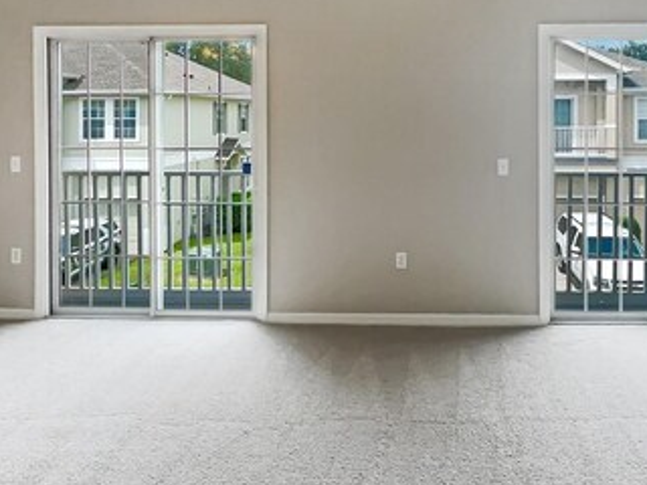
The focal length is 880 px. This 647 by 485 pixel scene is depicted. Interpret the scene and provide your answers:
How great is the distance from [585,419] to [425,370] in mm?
1145

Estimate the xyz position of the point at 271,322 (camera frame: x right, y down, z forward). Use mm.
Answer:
(-352, 561, 6269)

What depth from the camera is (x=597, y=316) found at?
6099mm

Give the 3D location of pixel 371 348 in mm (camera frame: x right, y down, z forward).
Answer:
(299, 655, 5445)

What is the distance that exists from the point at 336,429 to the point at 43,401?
1.55 meters

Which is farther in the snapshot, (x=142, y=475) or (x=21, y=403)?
(x=21, y=403)

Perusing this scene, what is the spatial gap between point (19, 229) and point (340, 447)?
3724 millimetres

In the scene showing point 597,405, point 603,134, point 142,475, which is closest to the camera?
point 142,475

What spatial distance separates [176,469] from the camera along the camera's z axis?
3.48m

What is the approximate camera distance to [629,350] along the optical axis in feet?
17.1

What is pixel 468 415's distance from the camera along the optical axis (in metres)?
4.05

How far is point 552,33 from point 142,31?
2.84 metres

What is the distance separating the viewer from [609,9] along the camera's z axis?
19.1 feet

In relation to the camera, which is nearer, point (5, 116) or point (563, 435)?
point (563, 435)

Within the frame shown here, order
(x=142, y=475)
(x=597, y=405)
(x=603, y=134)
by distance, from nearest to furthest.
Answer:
(x=142, y=475), (x=597, y=405), (x=603, y=134)

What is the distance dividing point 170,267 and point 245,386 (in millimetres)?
2179

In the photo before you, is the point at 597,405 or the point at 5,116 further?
the point at 5,116

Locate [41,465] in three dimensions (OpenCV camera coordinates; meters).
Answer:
(-1.09, 0.87, 3.58)

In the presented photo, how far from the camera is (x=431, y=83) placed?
602 centimetres

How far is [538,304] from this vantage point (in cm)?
600

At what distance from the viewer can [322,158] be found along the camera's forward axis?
20.2 feet

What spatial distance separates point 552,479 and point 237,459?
1240 mm

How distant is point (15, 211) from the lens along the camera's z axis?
21.3 ft
